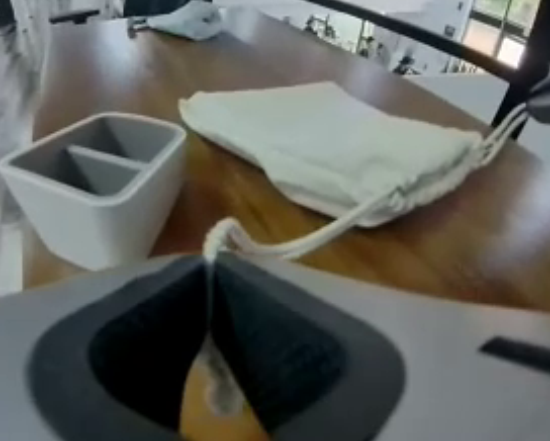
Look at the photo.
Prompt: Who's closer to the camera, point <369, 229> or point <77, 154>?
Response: That would be point <77, 154>.

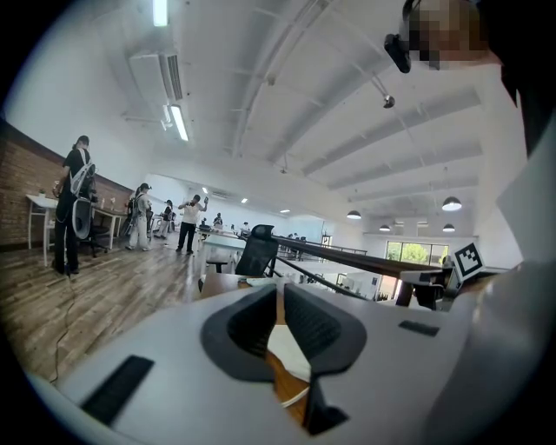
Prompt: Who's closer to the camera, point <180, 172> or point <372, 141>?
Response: That would be point <372, 141>.

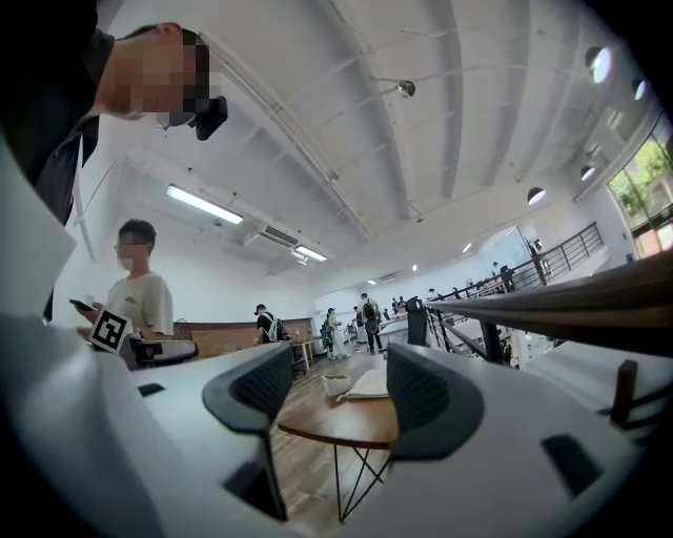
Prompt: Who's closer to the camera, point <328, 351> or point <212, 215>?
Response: That would be point <212, 215>.

